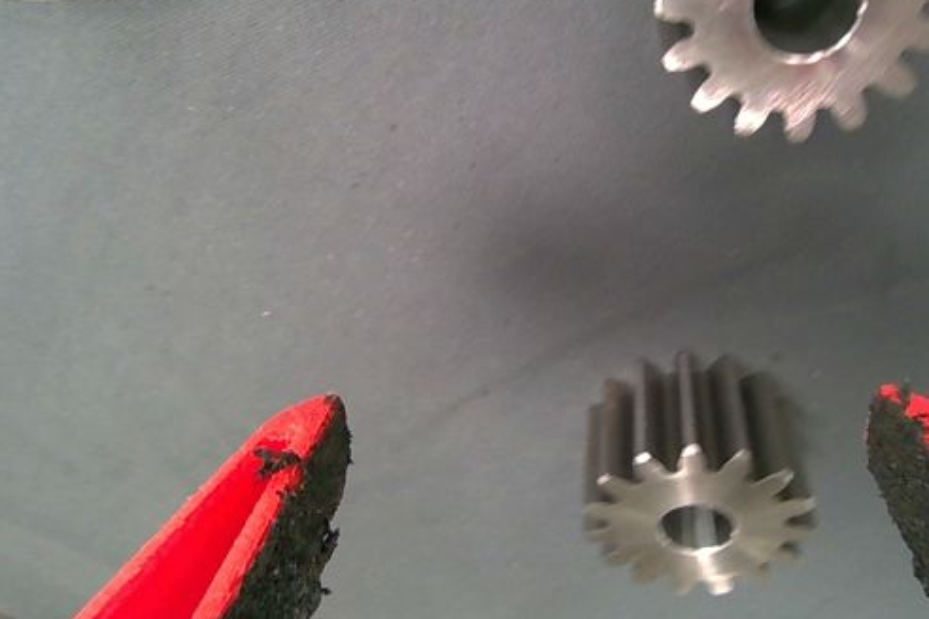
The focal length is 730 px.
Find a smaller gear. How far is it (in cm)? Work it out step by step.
Position in the image: (697, 504)
Edge pixels: (655, 367), (725, 593)
Size in pixels = √((725 − 655)² + (593 − 367)²) = 237 px
Real size ≈ 5.5 cm
Depth = focal length × real size ÷ size in pixels = 730 × 5.5 ÷ 237 = 16.9 cm
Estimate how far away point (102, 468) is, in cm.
21.5
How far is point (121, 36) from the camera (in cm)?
14.3
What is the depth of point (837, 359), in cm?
17.1
